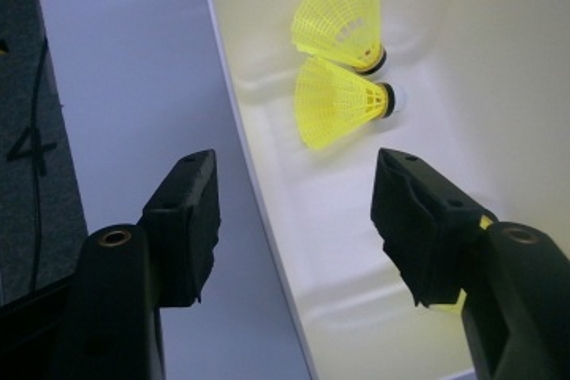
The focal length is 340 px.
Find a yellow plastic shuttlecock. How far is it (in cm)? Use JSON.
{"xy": [336, 24], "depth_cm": 24.2}
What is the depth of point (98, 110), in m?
0.280
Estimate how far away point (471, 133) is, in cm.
26.3
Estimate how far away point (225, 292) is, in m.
0.251
